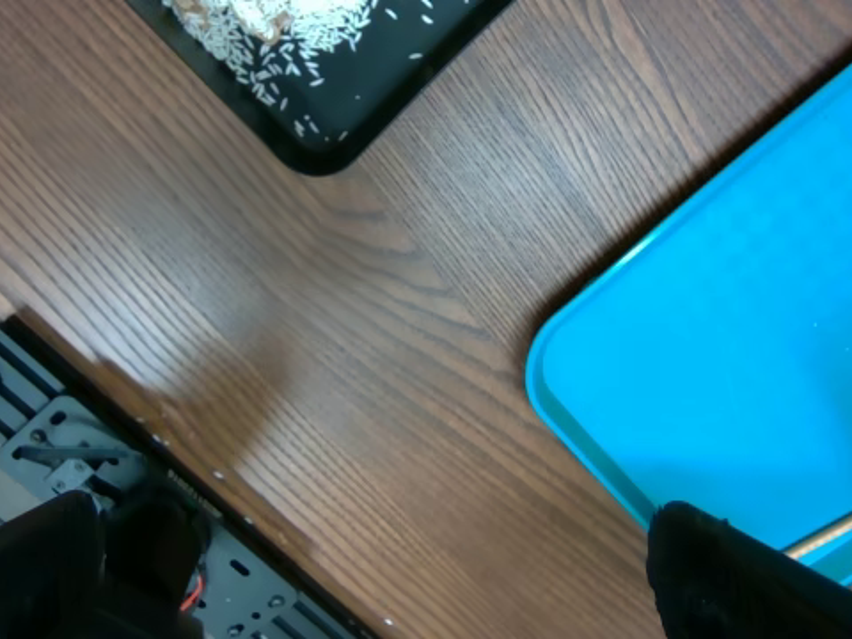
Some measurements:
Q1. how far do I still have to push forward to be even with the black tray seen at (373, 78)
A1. 256 mm

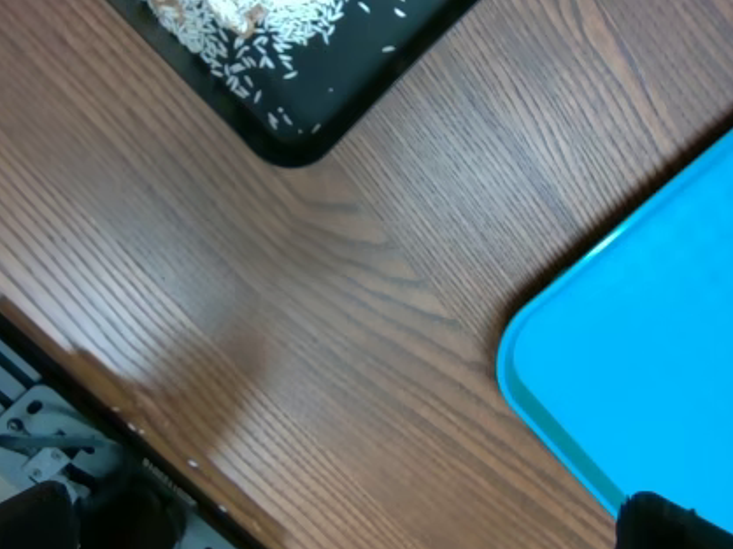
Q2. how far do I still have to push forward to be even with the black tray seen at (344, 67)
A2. 252 mm

